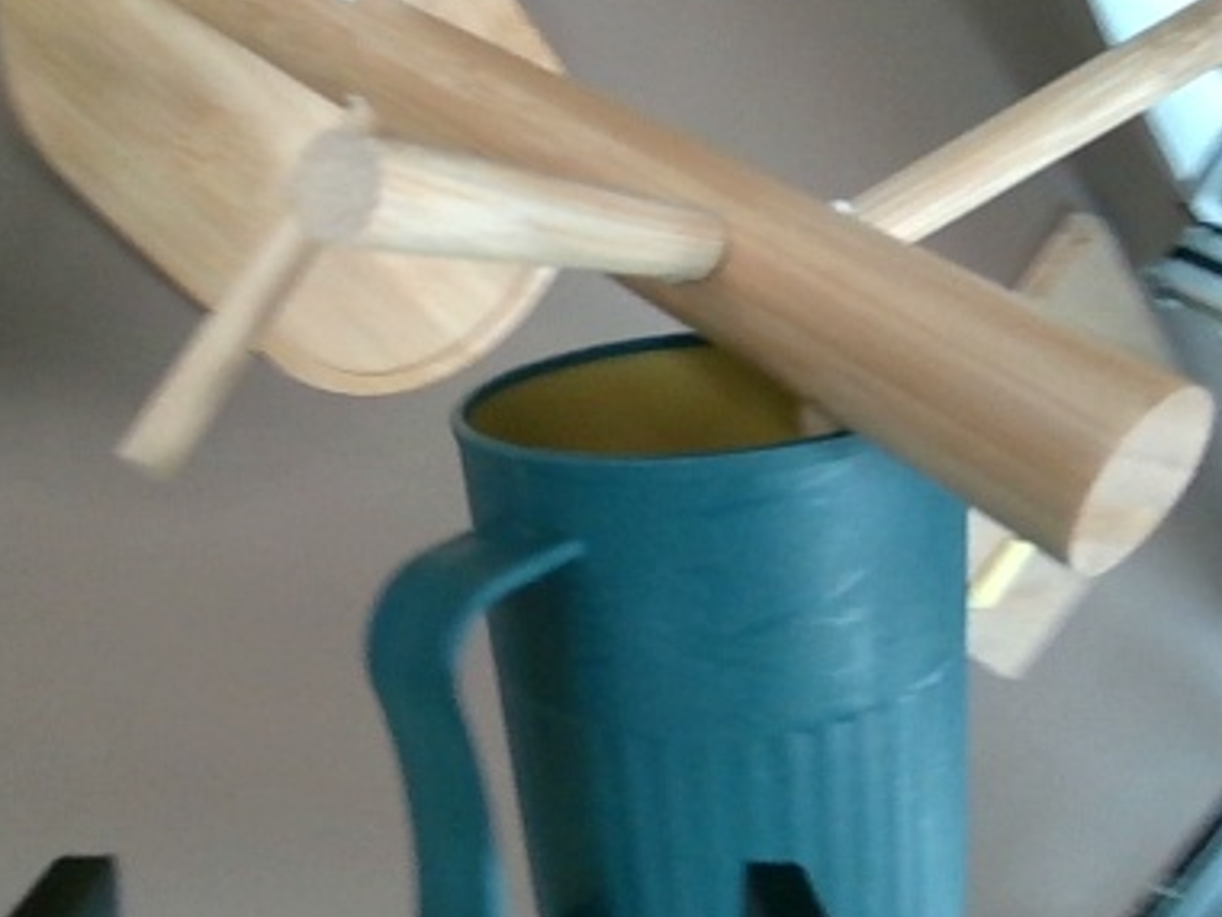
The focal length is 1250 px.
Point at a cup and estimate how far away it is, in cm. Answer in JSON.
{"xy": [718, 593], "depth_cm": 16.7}
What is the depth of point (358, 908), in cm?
59.6
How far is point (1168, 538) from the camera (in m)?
1.009
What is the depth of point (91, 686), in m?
0.436
